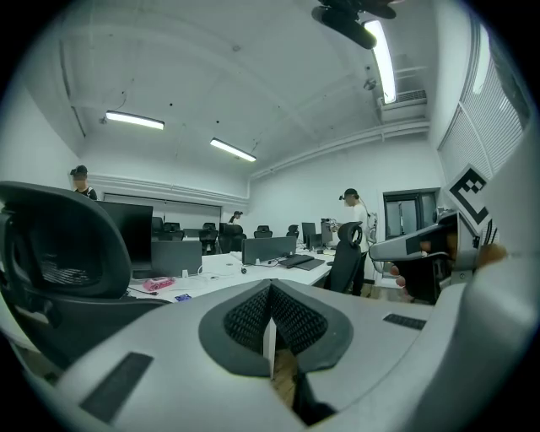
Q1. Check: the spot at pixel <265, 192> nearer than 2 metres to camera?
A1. nope

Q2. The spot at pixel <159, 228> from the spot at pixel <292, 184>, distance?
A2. 3.15 metres

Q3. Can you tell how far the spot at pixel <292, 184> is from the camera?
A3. 3.47 metres

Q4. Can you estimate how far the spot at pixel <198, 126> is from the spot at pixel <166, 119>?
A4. 0.77 metres

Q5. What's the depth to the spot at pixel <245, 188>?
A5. 4.40 metres

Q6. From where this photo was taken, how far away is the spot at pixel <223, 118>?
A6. 2.33 metres

